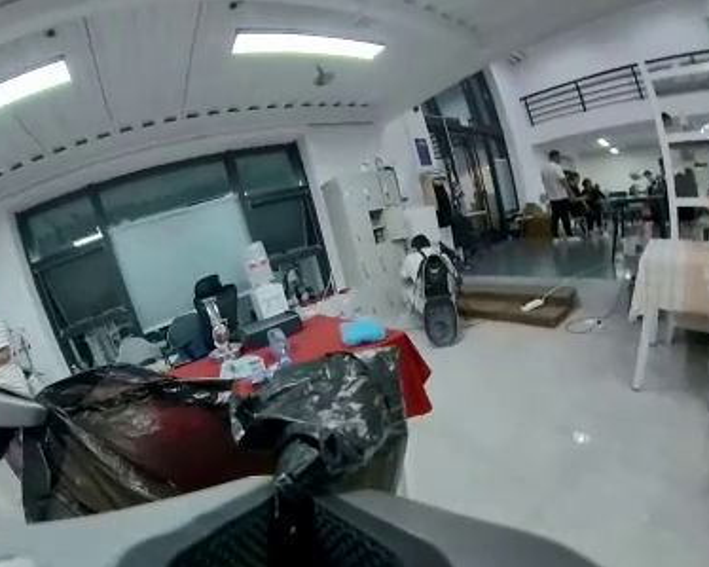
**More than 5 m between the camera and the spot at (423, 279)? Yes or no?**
No

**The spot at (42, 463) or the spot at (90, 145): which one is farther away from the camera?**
The spot at (90, 145)

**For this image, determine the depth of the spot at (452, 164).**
5.56 m

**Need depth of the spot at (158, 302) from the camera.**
2.87 m

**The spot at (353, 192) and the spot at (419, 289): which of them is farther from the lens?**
The spot at (353, 192)

